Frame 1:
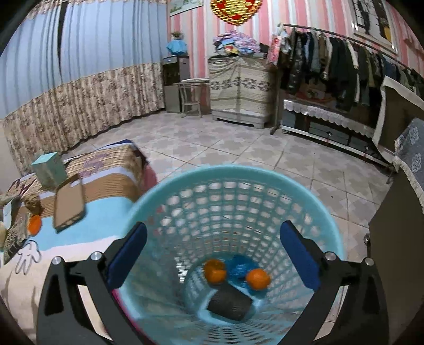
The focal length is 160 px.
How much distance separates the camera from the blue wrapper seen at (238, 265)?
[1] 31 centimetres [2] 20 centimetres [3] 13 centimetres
1
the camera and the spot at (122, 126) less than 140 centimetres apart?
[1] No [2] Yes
1
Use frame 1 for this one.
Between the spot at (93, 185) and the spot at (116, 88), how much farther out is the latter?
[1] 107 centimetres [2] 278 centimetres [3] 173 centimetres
3
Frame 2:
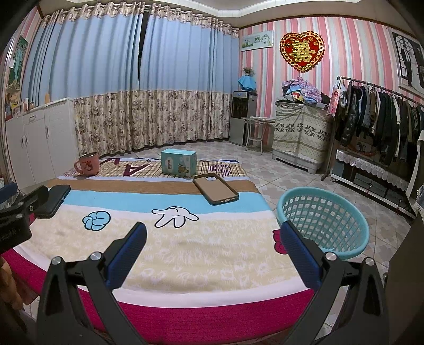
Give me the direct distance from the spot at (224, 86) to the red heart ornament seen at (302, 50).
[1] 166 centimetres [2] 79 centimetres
1
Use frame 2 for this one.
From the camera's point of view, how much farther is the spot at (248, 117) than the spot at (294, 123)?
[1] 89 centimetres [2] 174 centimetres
1
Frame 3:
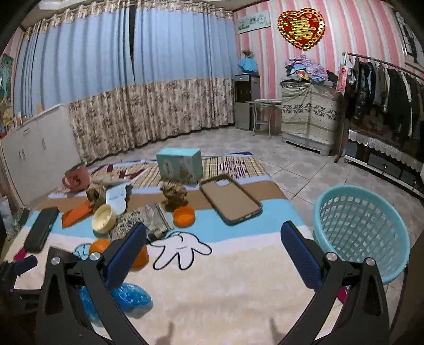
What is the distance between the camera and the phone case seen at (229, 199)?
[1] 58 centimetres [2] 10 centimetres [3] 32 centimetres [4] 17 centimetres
3
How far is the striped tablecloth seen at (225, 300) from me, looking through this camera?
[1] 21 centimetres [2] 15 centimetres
2
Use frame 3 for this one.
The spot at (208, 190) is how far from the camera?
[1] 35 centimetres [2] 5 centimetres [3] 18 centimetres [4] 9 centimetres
1
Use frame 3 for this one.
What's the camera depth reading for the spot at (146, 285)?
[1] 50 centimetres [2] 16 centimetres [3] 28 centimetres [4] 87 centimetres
2
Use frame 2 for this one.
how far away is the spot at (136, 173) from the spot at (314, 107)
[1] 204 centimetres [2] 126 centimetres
1
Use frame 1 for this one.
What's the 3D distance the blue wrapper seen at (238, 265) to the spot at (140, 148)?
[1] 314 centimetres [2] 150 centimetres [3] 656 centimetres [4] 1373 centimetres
2
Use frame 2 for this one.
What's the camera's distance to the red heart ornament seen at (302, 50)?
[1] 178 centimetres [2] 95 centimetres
1
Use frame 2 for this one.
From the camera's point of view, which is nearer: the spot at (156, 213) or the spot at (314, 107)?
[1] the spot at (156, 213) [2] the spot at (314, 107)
1
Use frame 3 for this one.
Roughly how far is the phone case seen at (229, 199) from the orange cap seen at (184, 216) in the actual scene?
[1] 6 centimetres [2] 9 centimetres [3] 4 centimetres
2
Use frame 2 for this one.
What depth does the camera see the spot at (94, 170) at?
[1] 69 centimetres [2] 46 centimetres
2
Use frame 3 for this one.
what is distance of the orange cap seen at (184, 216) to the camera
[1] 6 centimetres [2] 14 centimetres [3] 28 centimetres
3
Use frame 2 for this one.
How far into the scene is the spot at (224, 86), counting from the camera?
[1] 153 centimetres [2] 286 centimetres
2
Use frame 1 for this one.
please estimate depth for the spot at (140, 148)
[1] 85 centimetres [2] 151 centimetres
2
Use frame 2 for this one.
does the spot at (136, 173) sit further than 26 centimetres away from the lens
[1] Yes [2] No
1
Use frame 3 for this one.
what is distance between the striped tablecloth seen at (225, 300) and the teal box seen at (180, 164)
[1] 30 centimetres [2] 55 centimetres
1
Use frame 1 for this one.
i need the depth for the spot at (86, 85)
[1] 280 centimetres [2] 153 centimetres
2
